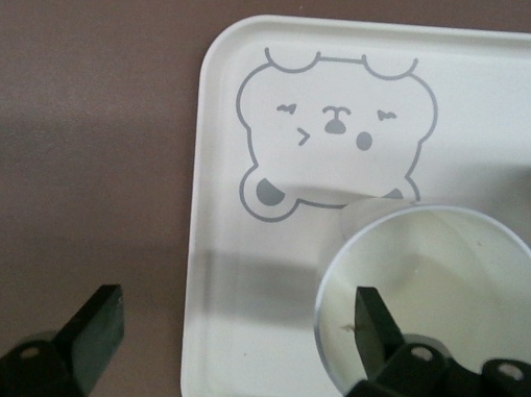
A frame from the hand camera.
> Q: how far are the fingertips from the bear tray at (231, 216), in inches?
About 2.3in straight-line.
